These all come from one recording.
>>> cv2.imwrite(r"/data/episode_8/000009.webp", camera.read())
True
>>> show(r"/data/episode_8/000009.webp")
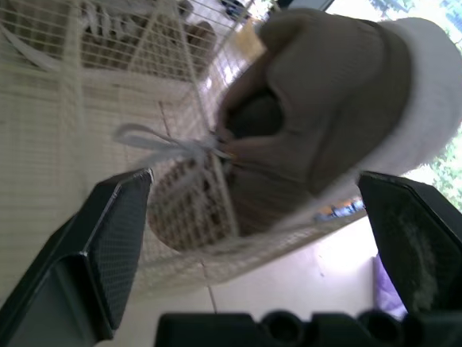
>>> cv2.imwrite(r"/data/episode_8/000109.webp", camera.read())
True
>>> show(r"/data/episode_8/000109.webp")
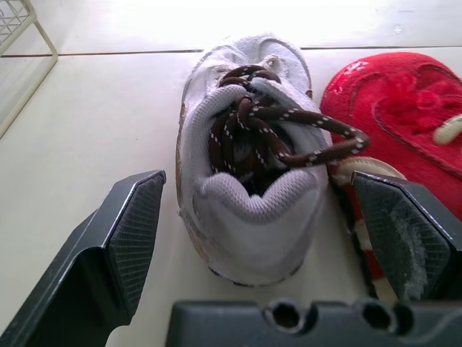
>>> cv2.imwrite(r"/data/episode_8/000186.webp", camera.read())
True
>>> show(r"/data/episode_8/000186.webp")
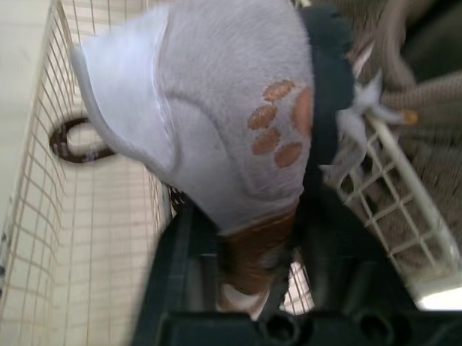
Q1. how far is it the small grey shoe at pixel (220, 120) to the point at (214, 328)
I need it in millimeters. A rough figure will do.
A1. About 37 mm

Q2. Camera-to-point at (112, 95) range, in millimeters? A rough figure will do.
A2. About 63 mm

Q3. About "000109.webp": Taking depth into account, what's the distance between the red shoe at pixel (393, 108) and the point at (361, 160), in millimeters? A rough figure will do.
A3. About 46 mm

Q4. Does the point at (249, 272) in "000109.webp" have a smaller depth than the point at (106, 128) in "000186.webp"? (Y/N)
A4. N

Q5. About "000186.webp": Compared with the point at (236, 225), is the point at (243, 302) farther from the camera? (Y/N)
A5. Y

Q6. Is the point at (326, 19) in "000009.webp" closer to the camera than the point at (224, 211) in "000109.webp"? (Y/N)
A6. N

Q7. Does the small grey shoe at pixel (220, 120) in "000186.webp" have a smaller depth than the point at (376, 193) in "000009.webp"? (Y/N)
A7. Y

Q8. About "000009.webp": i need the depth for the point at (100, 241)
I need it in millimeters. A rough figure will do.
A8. About 64 mm

